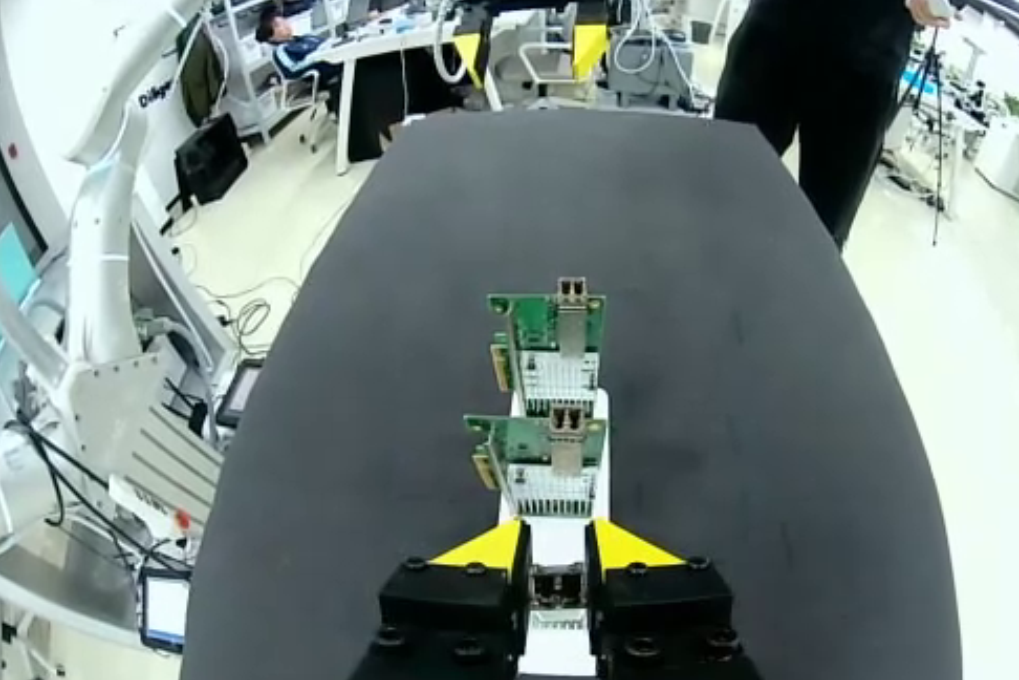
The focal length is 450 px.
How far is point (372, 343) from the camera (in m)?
0.411
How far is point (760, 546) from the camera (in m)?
0.286
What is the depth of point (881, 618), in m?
0.236
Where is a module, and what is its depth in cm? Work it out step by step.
Pixel: (548, 351)
Endpoints: (491, 349), (600, 345)
Apparent span = √((600 - 491)² + (349 - 345)²) = 109 px
Real span ≈ 6.7 cm
Depth = focal length · real span / apparent span = 450 · 6.7 / 109 = 27.7 cm
